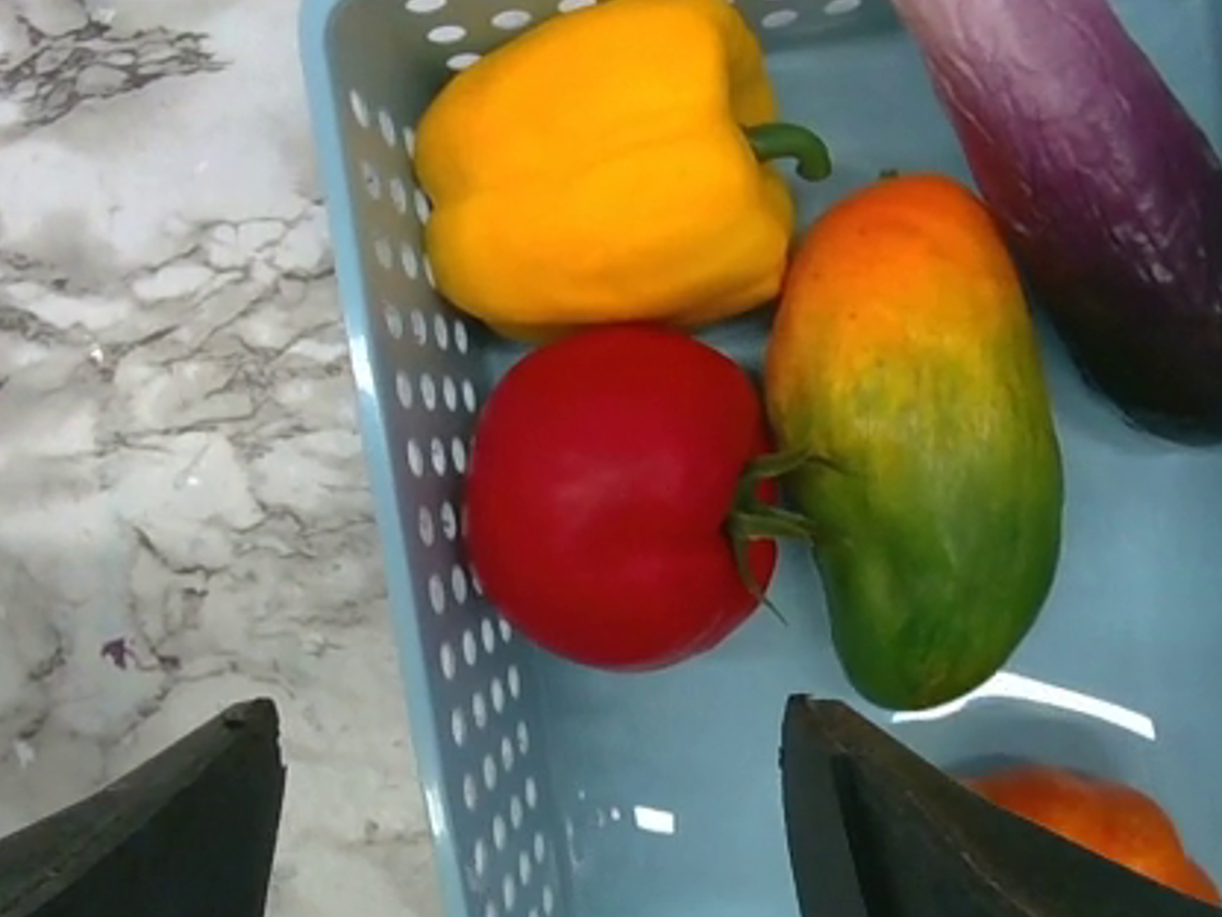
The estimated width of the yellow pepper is 8.6 centimetres.
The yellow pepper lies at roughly 23.9 centimetres from the camera.
